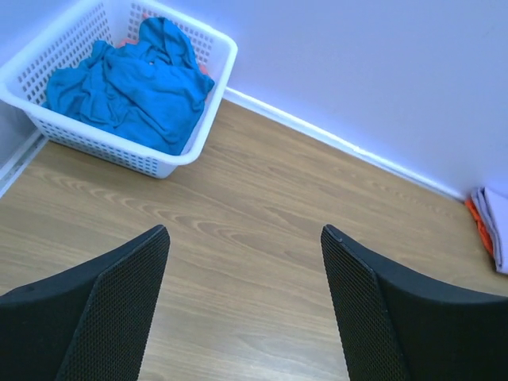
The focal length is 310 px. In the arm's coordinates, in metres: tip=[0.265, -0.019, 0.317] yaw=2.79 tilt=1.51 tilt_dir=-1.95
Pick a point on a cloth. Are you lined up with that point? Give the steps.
Cloth: at (141, 91)
Going straight down, the gripper lands at: (157, 341)
Gap right in the image ≈ -0.095 m
Gap up in the image ≈ 0.352 m
Image right, in the arm's axes = (cos(yaw), sin(yaw)) = (cos(2.79), sin(2.79)) = (-0.939, 0.344)
Image up, in the arm's axes = (-sin(yaw), cos(yaw)) = (-0.344, -0.939)
Move = gap right * image right + gap up * image up = -0.095 * (-0.939, 0.344) + 0.352 * (-0.344, -0.939) = (-0.032, -0.363) m
Target = tip + move = (0.265, -0.019) + (-0.032, -0.363) = (0.233, -0.382) m
Length of the move = sqrt((-0.032)^2 + (-0.363)^2) = 0.364 m
Lined up (within 0.02 m)? 0.364 >= 0.02, so no
